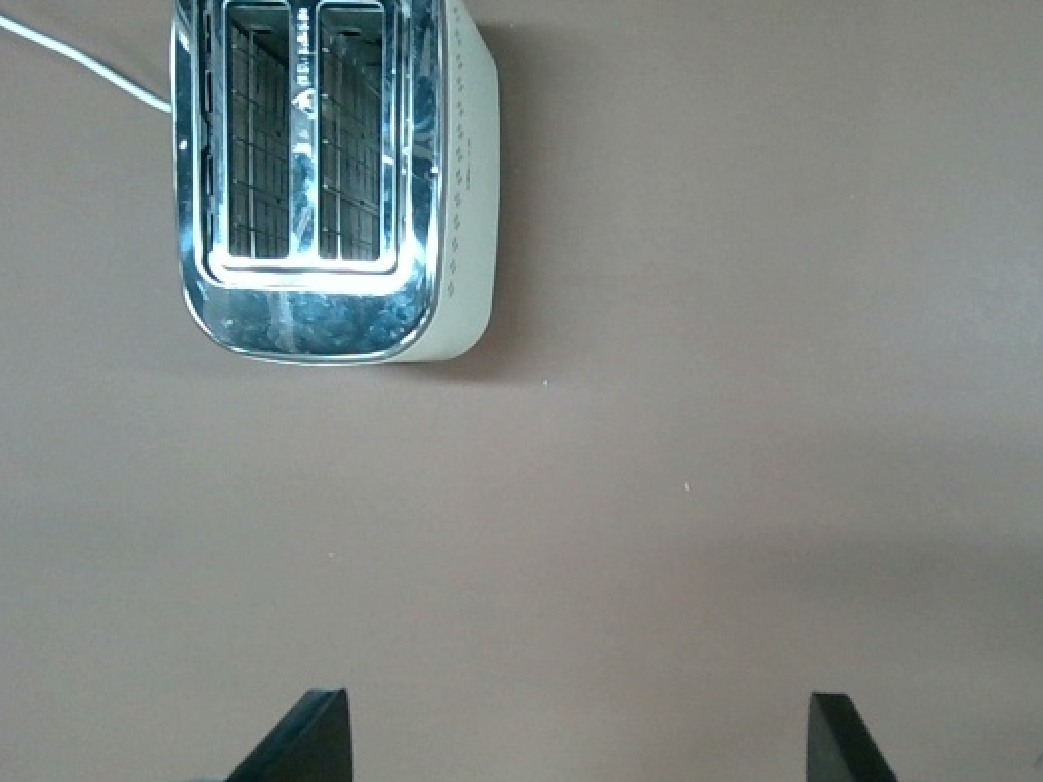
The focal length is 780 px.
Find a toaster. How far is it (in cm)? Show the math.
Position in the image: (336, 93)
Endpoints: (175, 158), (499, 158)
Apparent span = 499 − 175 = 324 px
Physical span ≈ 20.5 cm
Distance = focal length × physical span / apparent span = 780 × 20.5 / 324 = 49.4 cm
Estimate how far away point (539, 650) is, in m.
0.649
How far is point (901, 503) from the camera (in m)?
0.626
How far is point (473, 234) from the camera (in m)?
0.509
